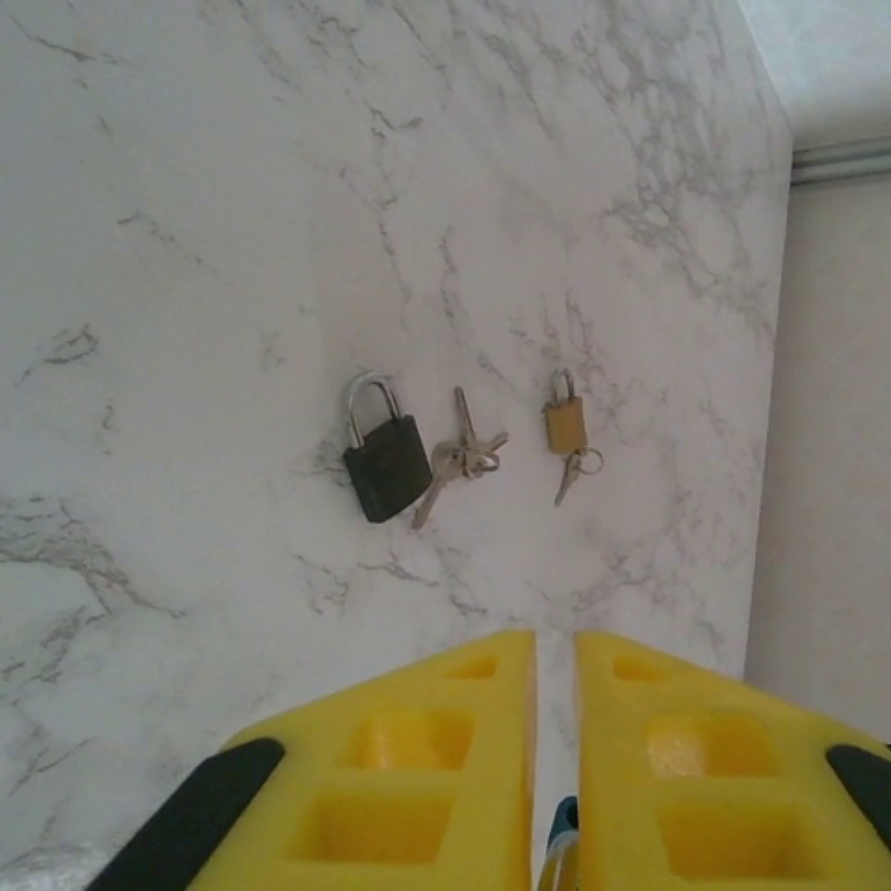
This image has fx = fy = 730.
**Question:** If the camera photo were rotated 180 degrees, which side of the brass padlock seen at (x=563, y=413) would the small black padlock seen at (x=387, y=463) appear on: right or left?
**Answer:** right

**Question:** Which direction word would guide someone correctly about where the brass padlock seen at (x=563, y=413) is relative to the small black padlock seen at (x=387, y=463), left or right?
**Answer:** right

